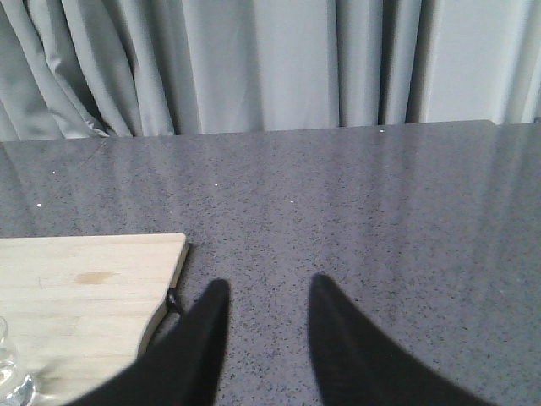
What's the camera's distance to the surface at (411, 160)? Give it in inches. Tell me briefly. The surface at (411, 160) has a depth from the camera of 24 inches.
Is the surface at (215, 245) out past 9 inches from the camera? Return a boolean. true
Tell me how far into the scene the surface at (94, 158) sits, measured from the camera. Give it in inches. Tell me briefly. The camera sees the surface at (94, 158) at a depth of 27 inches.
Let me know the depth of the surface at (406, 154). Give it in inches. Tell me briefly. The estimated depth of the surface at (406, 154) from the camera is 24 inches.
Quick one: depth of the surface at (401, 154)? Give it in inches. Tell me briefly. The surface at (401, 154) is at a depth of 24 inches.
Depth reading at the surface at (382, 320)? Give it in inches. Tell me briefly. The camera is separated from the surface at (382, 320) by 14 inches.
Give the depth of the surface at (168, 267) relative to the camera. Give it in inches. Tell me briefly. In this image, the depth of the surface at (168, 267) is roughly 16 inches.
how far the surface at (168, 267) from the surface at (215, 245)
Give it in inches. Tell me briefly. The estimated distance from the surface at (215, 245) to the surface at (168, 267) is 3 inches.
